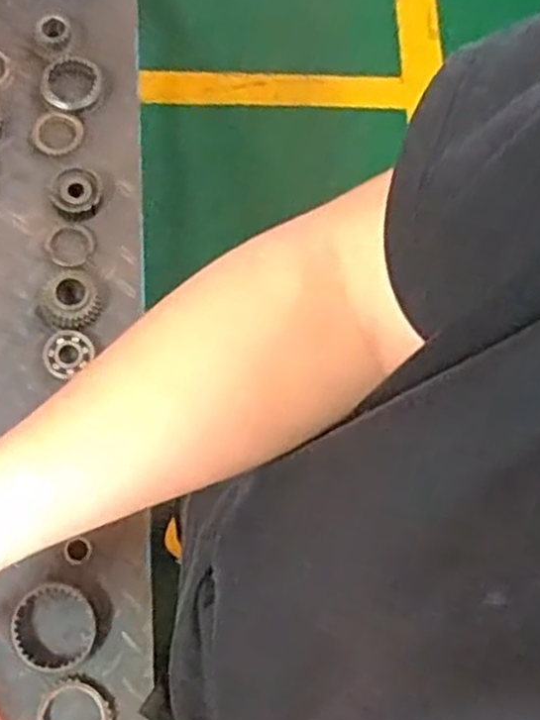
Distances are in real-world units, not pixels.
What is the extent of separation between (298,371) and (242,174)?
1.454 meters

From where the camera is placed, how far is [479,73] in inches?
12.17

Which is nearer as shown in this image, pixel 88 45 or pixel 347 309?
pixel 347 309

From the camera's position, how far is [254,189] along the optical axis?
5.705 feet

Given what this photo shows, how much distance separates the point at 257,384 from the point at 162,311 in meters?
0.053

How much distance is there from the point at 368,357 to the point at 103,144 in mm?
589

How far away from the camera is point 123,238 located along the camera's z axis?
809 millimetres

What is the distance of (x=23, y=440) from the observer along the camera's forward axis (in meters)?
0.307

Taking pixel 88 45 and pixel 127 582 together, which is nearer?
pixel 127 582

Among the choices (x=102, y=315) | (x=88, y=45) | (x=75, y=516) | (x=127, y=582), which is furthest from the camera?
(x=88, y=45)

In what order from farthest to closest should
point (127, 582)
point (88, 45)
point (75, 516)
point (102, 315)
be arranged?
1. point (88, 45)
2. point (102, 315)
3. point (127, 582)
4. point (75, 516)

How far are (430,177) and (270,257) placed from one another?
0.223 feet

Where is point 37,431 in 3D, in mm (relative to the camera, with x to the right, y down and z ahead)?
(-100, 30, 310)

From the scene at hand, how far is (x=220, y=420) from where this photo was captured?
0.327 meters

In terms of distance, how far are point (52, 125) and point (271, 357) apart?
2.008 ft

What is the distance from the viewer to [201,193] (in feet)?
5.573

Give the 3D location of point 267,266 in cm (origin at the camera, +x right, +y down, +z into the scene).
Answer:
(-0.4, -3.9, 32.7)

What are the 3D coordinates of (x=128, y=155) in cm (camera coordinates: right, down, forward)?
(-16.0, -22.4, 83.3)

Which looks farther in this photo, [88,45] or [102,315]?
[88,45]

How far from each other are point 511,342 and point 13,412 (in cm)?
57.6

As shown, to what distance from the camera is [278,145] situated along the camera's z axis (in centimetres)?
172.4

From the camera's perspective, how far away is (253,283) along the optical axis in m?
0.325

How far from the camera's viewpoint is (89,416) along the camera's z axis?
1.021 feet
